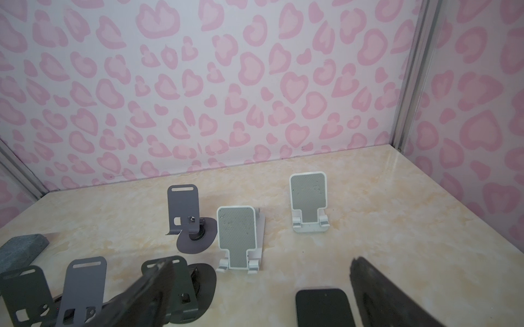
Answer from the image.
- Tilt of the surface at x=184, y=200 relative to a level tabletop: 60°
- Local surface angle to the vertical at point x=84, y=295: 50°
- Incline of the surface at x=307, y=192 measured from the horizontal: 73°
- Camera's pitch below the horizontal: 33°
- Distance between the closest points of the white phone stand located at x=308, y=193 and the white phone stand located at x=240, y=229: 0.055 meters
